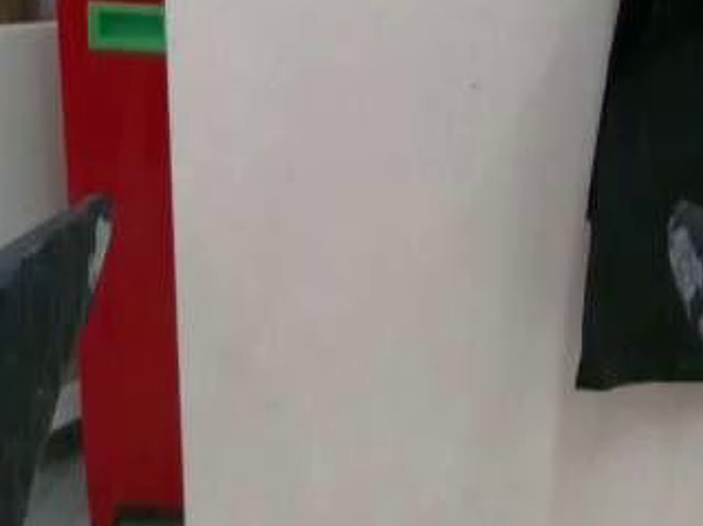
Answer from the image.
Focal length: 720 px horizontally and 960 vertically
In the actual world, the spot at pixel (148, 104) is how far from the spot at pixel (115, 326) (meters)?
0.210

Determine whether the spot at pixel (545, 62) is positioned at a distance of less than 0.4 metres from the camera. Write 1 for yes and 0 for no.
0

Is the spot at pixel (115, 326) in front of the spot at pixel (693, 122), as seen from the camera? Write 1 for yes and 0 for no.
0

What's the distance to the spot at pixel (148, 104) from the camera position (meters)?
0.786

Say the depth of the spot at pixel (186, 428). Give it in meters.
0.727

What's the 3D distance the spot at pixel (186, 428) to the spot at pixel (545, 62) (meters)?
0.436

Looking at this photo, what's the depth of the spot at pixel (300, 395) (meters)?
0.711

